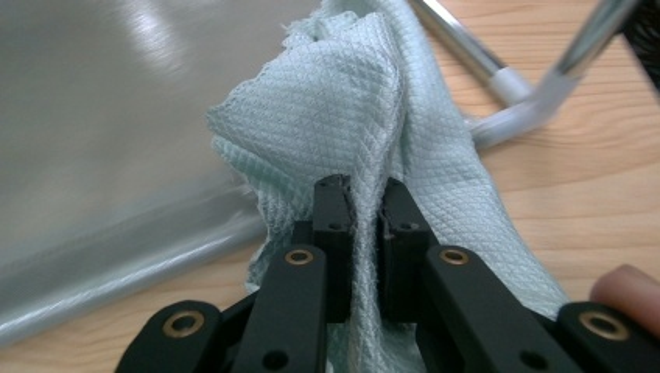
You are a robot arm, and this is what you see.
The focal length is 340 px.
Query: Estimate how far the pale green cleaning cloth at (365, 101) lies from the spot at (346, 195) in the physical scene. Answer in cm. Number only.
Result: 2.7
Query: what is distance of the pale green cleaning cloth at (365, 101) to the camera
Answer in cm. Number only.
Result: 9.7
Query: What's the z-distance of the spot at (346, 195) from the camera (cm)? Number only.
Result: 9.3
Query: Looking at this photo, what's the depth of the spot at (108, 47) (cm)? Number only.
Result: 16.3
Query: Guess how far the spot at (282, 33) is from the lens. Answer in cm. Number only.
Result: 16.8
Query: Check whether the distance from the camera to the spot at (522, 118) is below 18 cm. Yes or no?
Result: Yes.
Query: How far is the spot at (403, 347) to the spot at (522, 118) (cm)? Number only.
Result: 10.5
Query: how far away is the spot at (596, 341) from the spot at (81, 230)
Answer in cm. Number only.
Result: 14.0
